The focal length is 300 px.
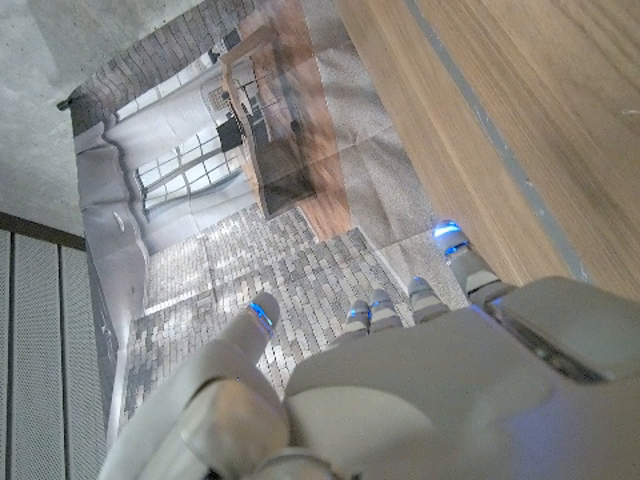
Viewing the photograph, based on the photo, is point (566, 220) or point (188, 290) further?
point (188, 290)

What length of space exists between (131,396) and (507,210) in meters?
0.777

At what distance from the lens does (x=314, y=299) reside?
579mm

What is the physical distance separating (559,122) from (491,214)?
0.148 meters

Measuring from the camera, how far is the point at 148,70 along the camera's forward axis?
0.853m

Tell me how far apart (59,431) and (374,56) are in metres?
1.619

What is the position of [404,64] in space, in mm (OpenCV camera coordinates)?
(115, -221, 424)

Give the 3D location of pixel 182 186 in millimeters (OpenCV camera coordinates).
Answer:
(-349, -123, 731)

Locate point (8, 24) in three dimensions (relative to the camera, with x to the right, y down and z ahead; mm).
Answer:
(-809, -512, 750)

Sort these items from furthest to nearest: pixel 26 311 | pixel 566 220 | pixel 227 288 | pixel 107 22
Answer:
pixel 26 311
pixel 107 22
pixel 227 288
pixel 566 220

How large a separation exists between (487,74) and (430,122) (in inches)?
6.11

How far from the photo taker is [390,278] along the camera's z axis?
0.552 meters

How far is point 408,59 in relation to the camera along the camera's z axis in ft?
1.318

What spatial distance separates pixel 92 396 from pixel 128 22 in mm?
1384

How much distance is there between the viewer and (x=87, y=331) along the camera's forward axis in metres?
1.376

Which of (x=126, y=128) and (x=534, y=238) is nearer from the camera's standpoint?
(x=534, y=238)

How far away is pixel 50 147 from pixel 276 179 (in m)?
1.026

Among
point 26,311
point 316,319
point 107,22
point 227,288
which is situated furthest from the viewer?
point 26,311

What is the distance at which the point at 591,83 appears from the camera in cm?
17.0

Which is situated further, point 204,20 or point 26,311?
point 26,311

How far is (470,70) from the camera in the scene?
276mm

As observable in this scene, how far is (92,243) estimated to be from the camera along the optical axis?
76.2 cm

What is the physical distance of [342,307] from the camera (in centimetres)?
56.2
